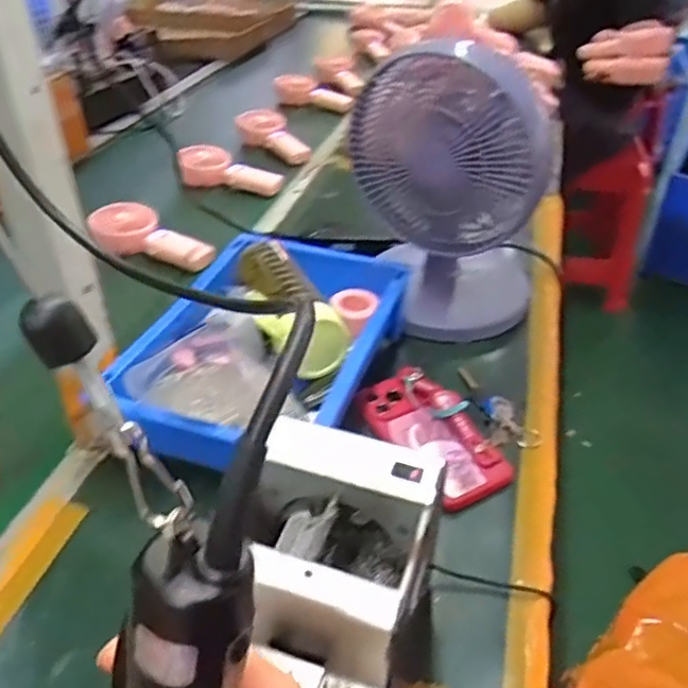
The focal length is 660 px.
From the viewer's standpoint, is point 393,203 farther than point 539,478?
Yes

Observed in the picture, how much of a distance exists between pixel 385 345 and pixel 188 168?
1.722 feet

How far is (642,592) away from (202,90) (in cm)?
141.5

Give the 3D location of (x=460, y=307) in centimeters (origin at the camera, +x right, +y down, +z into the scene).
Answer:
(13.7, -4.3, 77.6)

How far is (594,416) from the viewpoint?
87.35 inches

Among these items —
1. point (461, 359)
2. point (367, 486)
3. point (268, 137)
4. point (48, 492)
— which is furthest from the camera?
point (268, 137)

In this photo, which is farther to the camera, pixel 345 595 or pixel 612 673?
pixel 612 673

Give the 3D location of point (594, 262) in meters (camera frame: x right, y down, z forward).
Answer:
(0.731, -0.238, 1.931)

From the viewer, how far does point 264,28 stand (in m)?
1.684

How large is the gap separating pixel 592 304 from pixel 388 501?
180.5 centimetres

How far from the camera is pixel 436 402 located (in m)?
0.629

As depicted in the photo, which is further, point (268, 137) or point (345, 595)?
point (268, 137)

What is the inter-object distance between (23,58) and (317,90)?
969 mm

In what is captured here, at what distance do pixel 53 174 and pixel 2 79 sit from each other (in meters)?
0.070

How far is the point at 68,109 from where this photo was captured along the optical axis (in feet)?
3.553

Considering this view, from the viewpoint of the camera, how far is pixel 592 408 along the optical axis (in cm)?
218.6

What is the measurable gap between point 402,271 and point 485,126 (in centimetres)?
17.4

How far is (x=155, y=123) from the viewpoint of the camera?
4.295 ft

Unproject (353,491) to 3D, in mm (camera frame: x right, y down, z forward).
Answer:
(6, 92, 411)

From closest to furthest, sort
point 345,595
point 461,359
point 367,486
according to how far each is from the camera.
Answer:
1. point 345,595
2. point 367,486
3. point 461,359

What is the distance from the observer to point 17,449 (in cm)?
65.8

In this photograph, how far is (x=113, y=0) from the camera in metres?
1.472

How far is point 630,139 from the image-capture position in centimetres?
172.1
